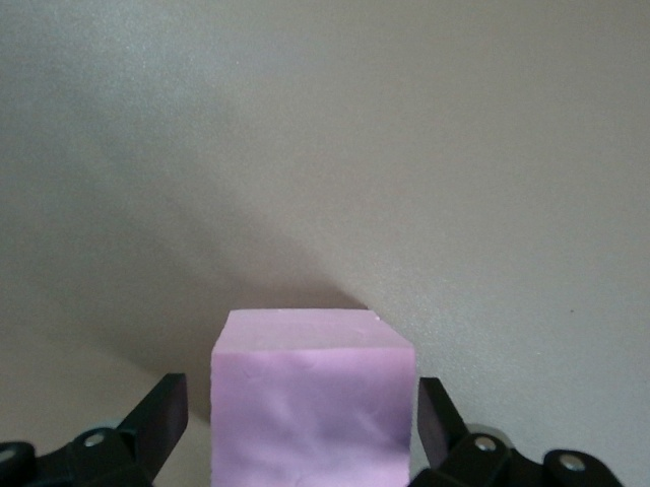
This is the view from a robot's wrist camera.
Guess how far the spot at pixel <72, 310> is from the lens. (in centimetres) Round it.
16 centimetres
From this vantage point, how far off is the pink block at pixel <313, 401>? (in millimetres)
115 millimetres
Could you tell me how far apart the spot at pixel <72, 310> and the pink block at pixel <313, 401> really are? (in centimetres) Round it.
12 centimetres
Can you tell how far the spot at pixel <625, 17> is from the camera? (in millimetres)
189 millimetres
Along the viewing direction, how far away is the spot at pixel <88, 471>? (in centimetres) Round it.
9 centimetres
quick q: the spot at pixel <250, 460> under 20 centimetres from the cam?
Yes
